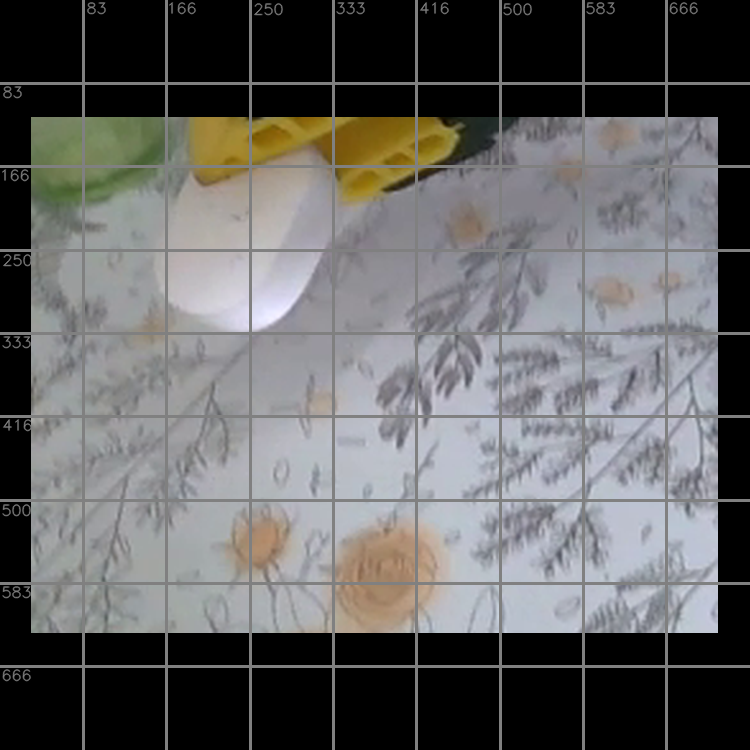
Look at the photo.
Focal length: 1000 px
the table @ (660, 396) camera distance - 11.2 in
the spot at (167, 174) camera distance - 16.4 in
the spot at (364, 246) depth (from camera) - 14.2 in
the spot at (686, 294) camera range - 12.3 in
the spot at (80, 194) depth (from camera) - 16.1 in
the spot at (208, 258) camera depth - 11.1 in
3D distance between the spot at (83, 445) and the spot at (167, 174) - 5.6 in
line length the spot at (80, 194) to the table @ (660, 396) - 9.8 in
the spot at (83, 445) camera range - 12.6 in
